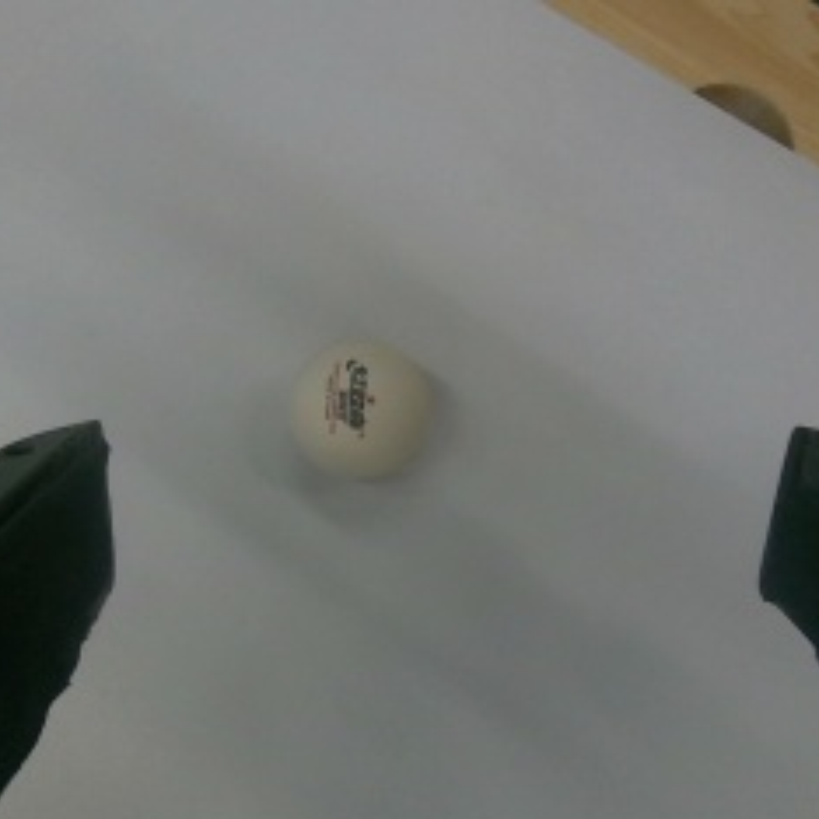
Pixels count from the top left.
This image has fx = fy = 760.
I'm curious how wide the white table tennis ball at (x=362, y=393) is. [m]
I'd estimate 0.04 metres.
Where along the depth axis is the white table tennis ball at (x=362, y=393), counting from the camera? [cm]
Close to 20 centimetres.
